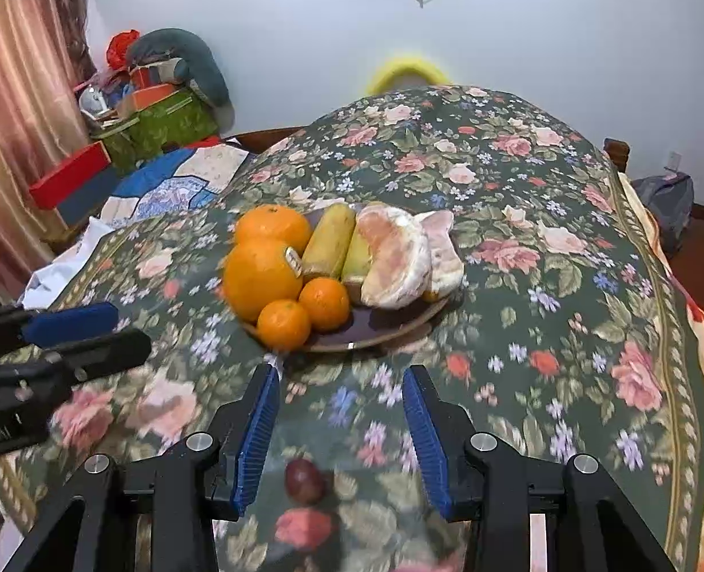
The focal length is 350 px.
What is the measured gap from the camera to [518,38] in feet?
3.228

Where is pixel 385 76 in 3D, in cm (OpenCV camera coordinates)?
(14.2, -85.2, 125.9)

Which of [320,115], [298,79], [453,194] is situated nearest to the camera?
[453,194]

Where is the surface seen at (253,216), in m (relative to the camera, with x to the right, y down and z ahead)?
(-0.083, -0.059, 0.287)

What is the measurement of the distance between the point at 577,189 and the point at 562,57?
108.8cm

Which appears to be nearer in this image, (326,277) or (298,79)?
(326,277)

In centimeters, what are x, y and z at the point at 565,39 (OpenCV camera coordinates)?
(81.9, -93.1, 91.0)

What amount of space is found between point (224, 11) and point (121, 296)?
1.573 m

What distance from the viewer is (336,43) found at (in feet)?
3.983

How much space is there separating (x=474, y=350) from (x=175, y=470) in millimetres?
204

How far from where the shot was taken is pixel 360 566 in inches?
5.29

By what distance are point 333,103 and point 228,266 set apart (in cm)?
142.7

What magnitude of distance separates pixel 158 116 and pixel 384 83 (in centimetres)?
98.3

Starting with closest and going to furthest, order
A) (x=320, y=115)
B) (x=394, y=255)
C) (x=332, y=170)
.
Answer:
1. (x=394, y=255)
2. (x=332, y=170)
3. (x=320, y=115)

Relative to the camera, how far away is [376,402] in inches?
8.20

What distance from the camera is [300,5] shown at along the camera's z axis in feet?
3.647

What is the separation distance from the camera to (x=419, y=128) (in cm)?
50.2

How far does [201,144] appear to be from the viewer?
3.332 ft

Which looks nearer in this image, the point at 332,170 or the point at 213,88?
the point at 332,170

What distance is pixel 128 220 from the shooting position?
75.7cm

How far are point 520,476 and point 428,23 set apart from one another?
1.471m

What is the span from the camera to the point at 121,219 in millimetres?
769

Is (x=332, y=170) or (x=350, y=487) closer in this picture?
(x=350, y=487)
